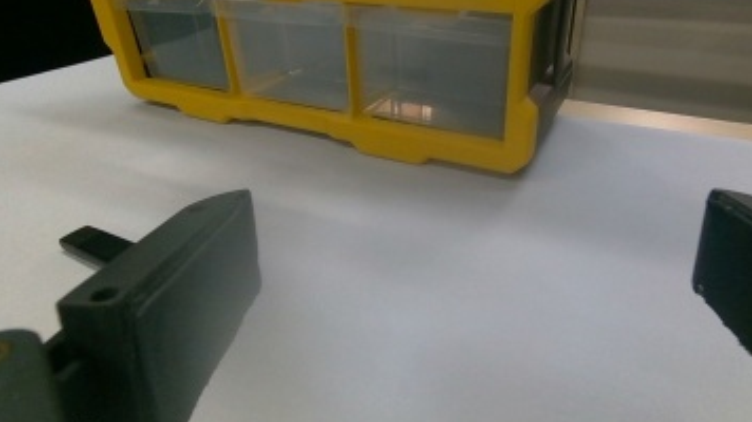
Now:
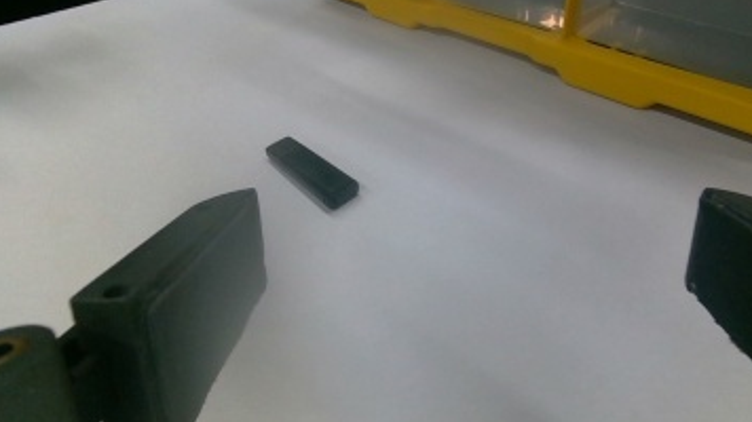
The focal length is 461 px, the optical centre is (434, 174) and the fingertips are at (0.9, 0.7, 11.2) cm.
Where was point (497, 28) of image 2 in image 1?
[299, 114]
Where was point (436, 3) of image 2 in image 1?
[244, 98]
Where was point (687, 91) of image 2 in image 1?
[447, 145]
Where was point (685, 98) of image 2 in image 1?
[447, 150]
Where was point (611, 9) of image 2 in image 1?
[391, 92]
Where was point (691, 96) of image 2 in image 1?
[450, 148]
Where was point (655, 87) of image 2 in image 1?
[426, 146]
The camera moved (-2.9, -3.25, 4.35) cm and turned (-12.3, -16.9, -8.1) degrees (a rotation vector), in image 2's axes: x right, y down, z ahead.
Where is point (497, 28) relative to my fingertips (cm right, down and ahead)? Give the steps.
Same point in image 1: (299, 114)
Lens distortion: small
With the camera's turn undone = (299, 114) rotated by (12.3, 16.9, 8.1) degrees = (452, 3)
Shift in x = 452 − 497 = -45 px
Pixels from centre = 452 − 434 = 18 px
Depth = (focal length × move right − pixels from centre × move ahead) ÷ shift = (461 × (-2.9) − 18 × 4.35) ÷ (-45) = (-1336.9 − 78.3) ÷ (-45) = -1415.2 ÷ (-45) = 31.4 cm
Right of the camera = (x − centre x) × depth ÷ focal length = (497 − 434) × 31.4 ÷ 461 = 4.3 cm
Down from the camera = (y − centre y) × depth ÷ focal length = (28 − 174) × 31.4 ÷ 461 = -9.9 cm
From the fingertips = (right, down, depth) − fingertips = (4.3, -9.9, 31.4) − (0.9, 0.7, 11.2) = (3.4, -10.6, 20.2) cm
If I closed now, would that point be between the fingertips? no
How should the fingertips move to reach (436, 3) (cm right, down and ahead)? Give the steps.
Same point in image 1: (244, 98)
Lens distortion: small
With the camera's turn undone = (244, 98) rotated by (12.3, 16.9, 8.1) degrees = (402, -17)
Shift in x = 402 − 436 = -34 px
Pixels from centre = 402 − 434 = -32 px
Depth = (focal length × move right − pixels from centre × move ahead) ÷ shift = (461 × (-2.9) − (-32) × 4.35) ÷ (-34) = (-1336.9 − (-139.2)) ÷ (-34) = -1197.7 ÷ (-34) = 35.2 cm
Right of the camera = (x − centre x) × depth ÷ focal length = (436 − 434) × 35.2 ÷ 461 = 0.2 cm
Down from the camera = (y − centre y) × depth ÷ focal length = (3 − 174) × 35.2 ÷ 461 = -13.1 cm
From the fingertips = (right, down, depth) − fingertips = (0.2, -13.1, 35.2) − (0.9, 0.7, 11.2) = (-0.7, -13.8, 24.0) cm
If I closed now, would that point be between the fingertips? no
